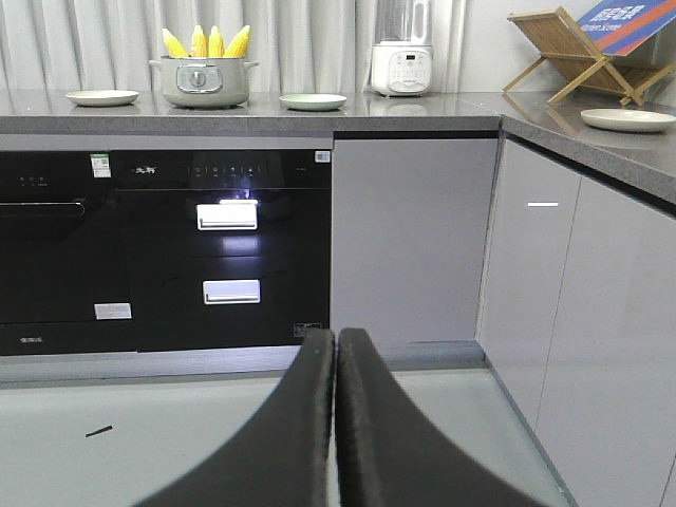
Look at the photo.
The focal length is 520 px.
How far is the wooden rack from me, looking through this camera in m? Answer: 1.69
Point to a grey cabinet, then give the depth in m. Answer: (413, 244), 1.57 m
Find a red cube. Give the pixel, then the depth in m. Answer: No red cube visible
